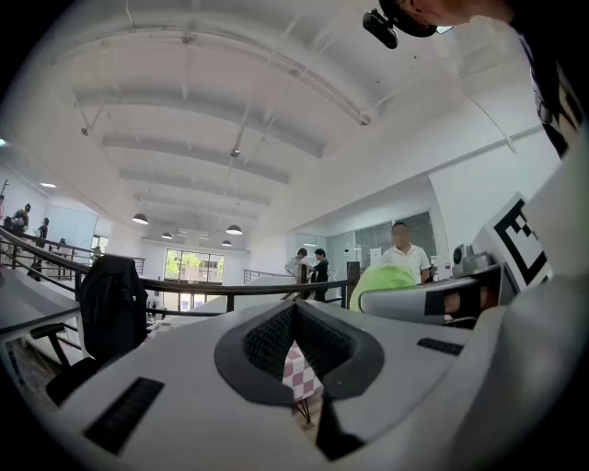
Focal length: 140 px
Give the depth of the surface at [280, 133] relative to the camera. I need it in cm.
About 231.0 centimetres.
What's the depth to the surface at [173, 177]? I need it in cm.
About 349.2 centimetres.
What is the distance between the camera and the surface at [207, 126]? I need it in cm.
About 214.3 centimetres.
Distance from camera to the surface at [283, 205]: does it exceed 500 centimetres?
No.
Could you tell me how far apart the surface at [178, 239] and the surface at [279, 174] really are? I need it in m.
About 5.650 metres.
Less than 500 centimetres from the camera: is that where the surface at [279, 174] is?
Yes.
